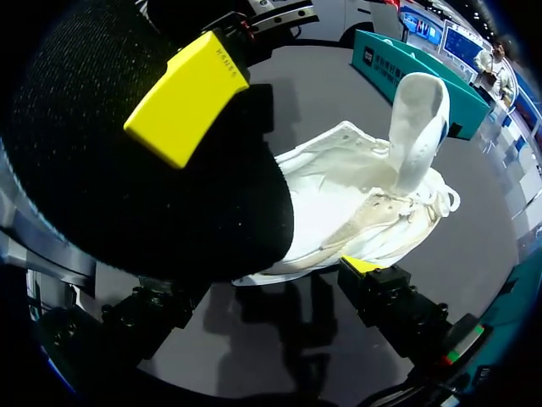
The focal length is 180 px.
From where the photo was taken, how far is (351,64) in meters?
0.448

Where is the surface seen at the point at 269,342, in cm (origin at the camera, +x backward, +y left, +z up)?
(-13.6, 0.5, -15.0)

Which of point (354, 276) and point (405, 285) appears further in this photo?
point (354, 276)

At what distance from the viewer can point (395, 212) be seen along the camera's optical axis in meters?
0.098

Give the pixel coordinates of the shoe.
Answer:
[356,203]

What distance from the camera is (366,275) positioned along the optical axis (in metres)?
0.080

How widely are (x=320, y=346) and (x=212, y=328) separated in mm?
114

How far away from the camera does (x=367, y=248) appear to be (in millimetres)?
117

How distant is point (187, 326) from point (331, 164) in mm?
225

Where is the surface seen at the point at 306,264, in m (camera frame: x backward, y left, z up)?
(-0.104, -0.020, -0.042)

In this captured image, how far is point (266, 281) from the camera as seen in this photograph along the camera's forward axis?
158mm

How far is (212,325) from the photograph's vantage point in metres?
0.147

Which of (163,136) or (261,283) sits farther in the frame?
(261,283)

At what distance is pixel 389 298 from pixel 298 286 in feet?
0.391

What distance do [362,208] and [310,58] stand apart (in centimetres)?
62.3

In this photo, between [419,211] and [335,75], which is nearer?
[419,211]

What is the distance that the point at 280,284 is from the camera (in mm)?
169

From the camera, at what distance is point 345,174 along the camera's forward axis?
0.146 m
